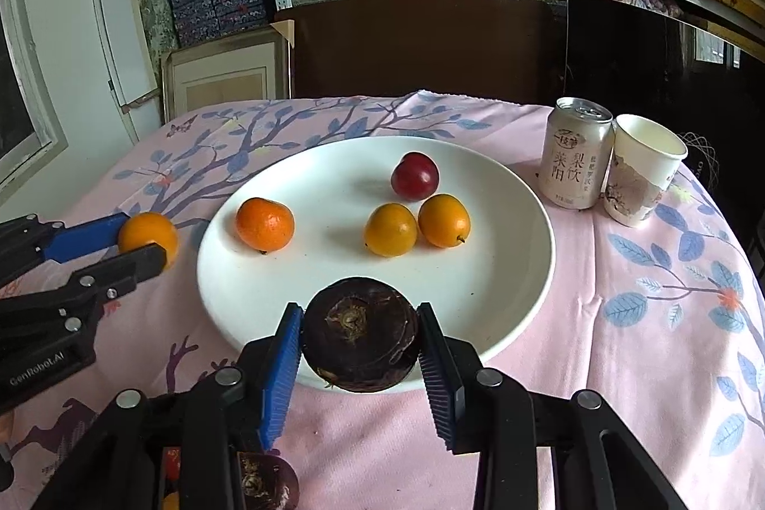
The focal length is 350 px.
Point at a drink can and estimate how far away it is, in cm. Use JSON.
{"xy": [575, 155], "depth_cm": 23.9}
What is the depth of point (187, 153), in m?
0.448
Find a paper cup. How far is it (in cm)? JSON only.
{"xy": [644, 168], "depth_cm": 20.2}
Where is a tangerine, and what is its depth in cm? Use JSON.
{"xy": [264, 225], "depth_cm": 24.0}
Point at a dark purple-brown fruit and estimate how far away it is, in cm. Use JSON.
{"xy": [360, 335], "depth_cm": 10.4}
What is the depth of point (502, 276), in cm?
21.3
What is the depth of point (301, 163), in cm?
32.4
